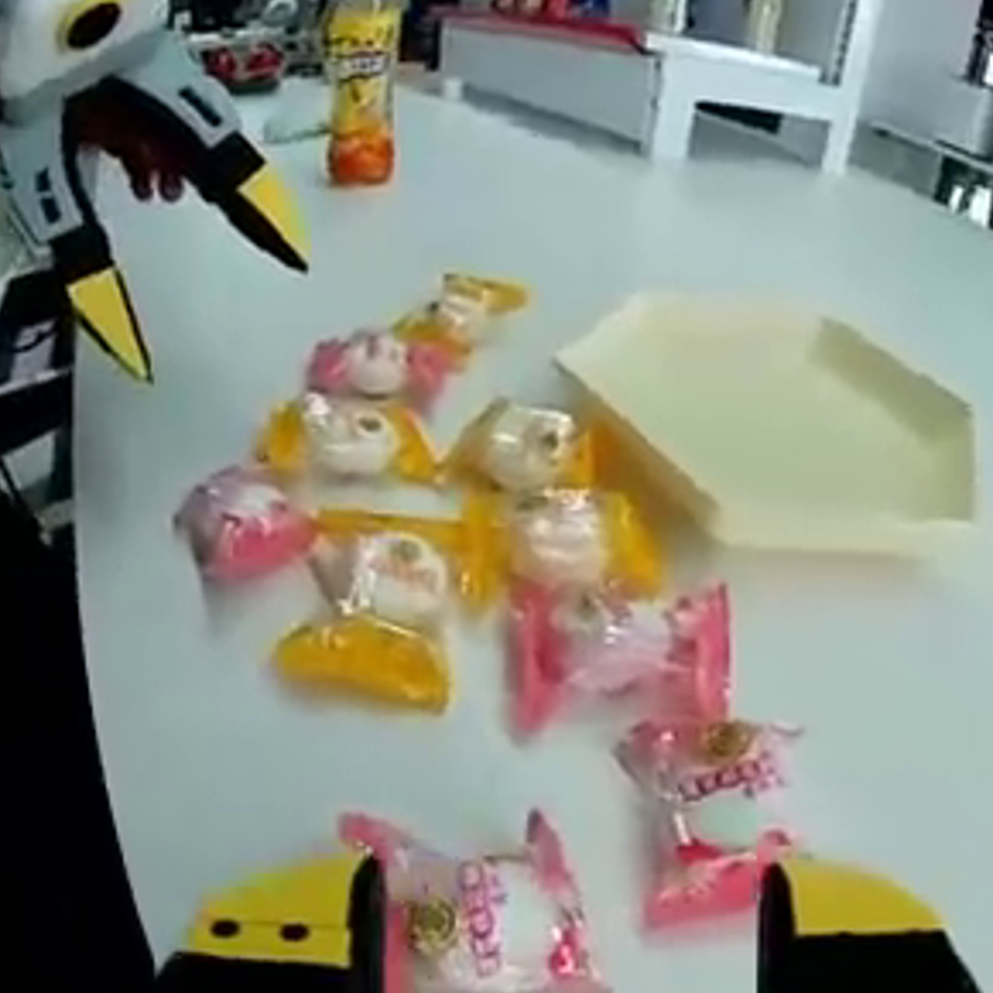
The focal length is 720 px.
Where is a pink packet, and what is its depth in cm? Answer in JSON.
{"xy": [580, 645], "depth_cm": 21.0}
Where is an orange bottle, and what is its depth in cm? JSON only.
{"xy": [368, 22], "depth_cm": 50.7}
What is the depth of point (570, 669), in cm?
20.7
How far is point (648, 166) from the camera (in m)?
0.79
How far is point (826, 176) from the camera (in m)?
0.95
